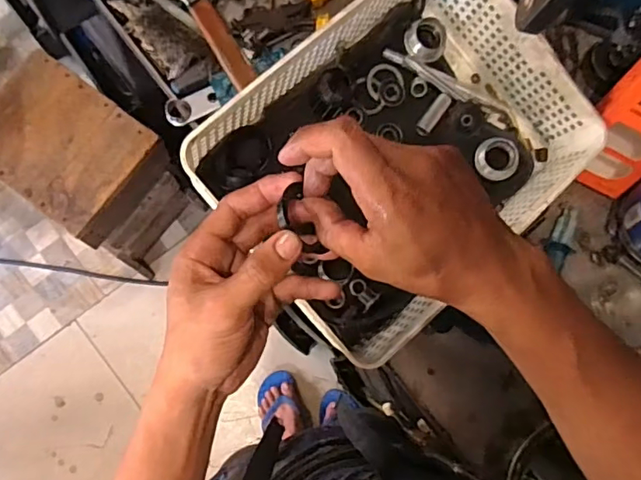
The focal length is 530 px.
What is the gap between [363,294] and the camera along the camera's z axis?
1.668ft

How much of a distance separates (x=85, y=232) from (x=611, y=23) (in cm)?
96.2

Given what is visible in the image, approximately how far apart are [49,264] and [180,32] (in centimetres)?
103.7

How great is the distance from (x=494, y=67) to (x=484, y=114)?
4.6 centimetres

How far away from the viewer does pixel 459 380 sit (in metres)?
0.543

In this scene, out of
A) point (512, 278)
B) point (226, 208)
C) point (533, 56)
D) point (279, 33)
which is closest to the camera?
point (512, 278)

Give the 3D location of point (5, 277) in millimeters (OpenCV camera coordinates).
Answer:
(-828, 102, 1385)

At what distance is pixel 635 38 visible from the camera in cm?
28.9

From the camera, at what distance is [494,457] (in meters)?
0.528

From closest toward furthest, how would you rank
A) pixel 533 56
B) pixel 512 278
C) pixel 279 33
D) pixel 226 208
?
pixel 512 278 → pixel 226 208 → pixel 533 56 → pixel 279 33

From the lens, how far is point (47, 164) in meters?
1.022

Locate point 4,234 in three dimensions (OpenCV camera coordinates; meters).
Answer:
(-0.835, -0.010, 1.402)

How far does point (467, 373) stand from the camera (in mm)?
542

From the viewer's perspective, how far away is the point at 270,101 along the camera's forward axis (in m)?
0.508

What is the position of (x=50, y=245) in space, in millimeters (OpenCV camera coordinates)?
(-712, 19, 1398)

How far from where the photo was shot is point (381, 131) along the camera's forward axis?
552mm

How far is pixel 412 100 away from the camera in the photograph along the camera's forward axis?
55.6cm

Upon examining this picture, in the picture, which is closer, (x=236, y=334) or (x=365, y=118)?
(x=236, y=334)

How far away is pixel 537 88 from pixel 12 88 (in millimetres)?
970

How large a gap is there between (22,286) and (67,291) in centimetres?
11.9

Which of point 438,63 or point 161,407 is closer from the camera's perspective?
point 161,407

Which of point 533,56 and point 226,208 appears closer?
point 226,208

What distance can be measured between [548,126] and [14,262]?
1.312 m
